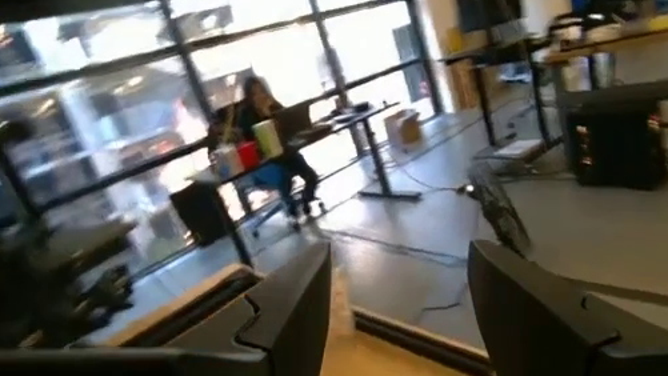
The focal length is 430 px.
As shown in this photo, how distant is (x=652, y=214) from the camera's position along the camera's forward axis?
217.6 cm

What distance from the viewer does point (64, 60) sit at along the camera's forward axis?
3.429m

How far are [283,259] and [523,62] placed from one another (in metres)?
2.269

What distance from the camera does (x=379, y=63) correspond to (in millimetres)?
5087

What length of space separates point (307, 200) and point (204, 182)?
3.777 feet

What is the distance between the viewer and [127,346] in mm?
859

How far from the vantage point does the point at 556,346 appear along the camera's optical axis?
0.064 meters

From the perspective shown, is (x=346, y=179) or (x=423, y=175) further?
(x=346, y=179)

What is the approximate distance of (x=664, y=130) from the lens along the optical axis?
2.511m

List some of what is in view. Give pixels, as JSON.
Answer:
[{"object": "person", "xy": [258, 116]}]

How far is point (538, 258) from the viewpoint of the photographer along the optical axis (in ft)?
7.087

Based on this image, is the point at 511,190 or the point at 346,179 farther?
the point at 346,179

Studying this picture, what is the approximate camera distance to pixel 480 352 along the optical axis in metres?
0.526

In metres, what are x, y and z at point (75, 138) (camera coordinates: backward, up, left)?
(-3.495, 0.393, 2.011)

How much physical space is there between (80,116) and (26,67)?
18.81 inches

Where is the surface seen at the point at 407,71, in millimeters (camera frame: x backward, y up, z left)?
(-5357, 1470, -930)

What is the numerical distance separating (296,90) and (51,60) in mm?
2075
